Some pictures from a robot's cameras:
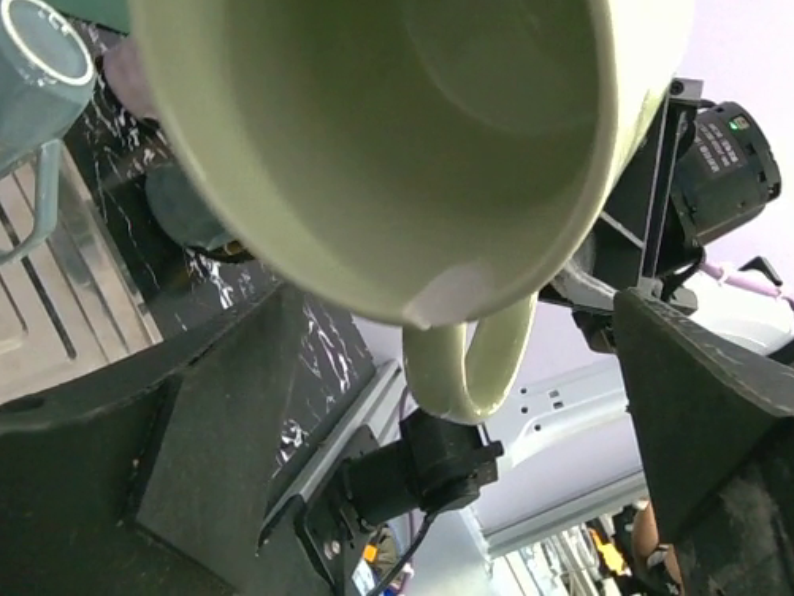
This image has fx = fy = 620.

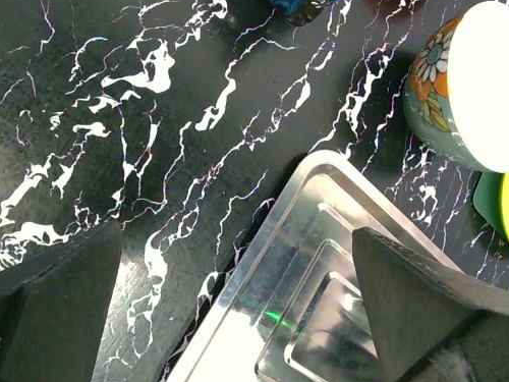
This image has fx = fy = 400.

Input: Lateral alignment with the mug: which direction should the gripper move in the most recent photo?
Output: right
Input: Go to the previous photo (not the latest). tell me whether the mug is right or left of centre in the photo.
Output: left
